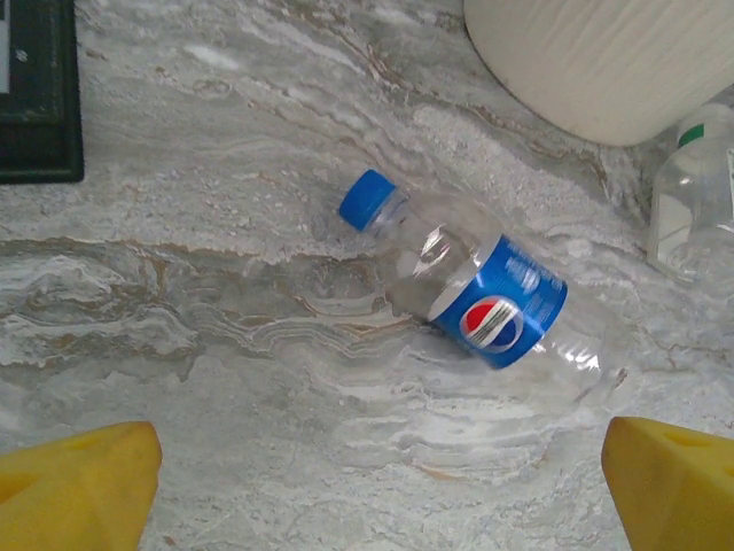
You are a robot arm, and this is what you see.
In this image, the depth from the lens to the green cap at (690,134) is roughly 363 mm.
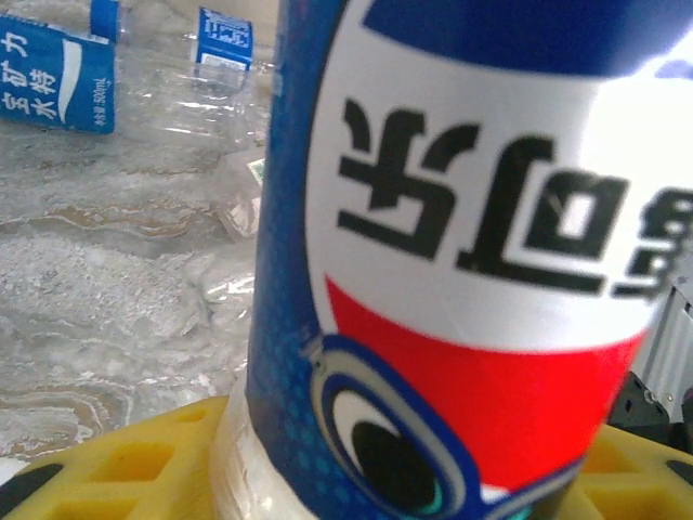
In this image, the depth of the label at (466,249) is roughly 44 mm.
